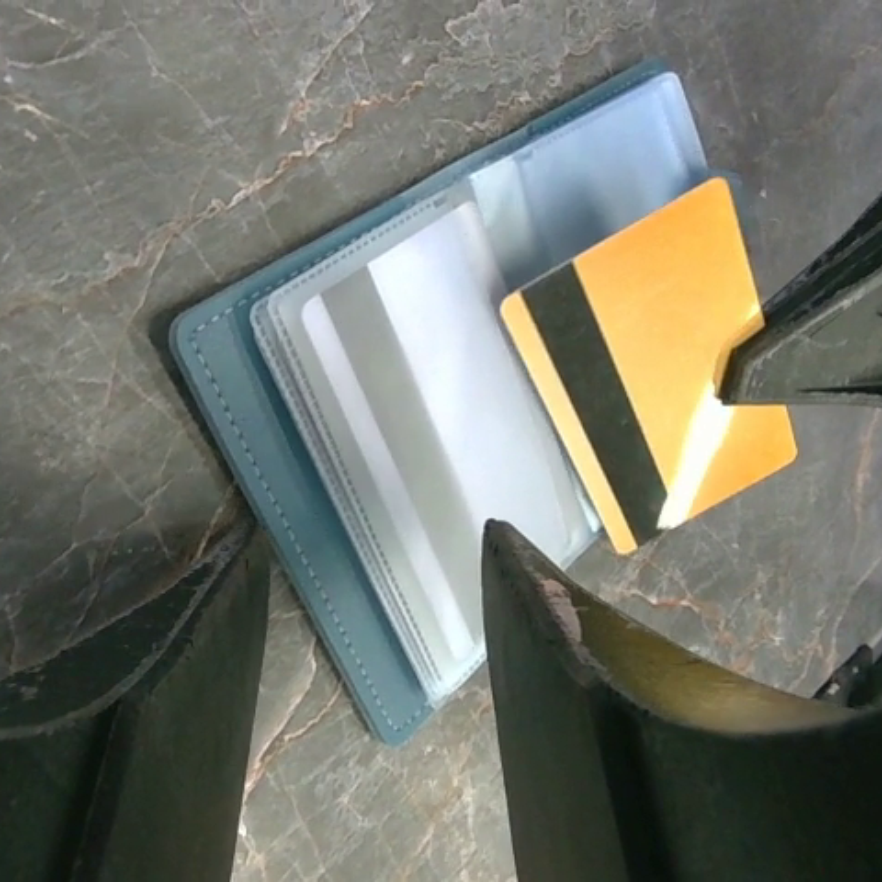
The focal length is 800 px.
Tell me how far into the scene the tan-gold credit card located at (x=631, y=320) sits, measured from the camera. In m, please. 0.177 meters
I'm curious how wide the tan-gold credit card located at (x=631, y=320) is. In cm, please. 5.3 centimeters
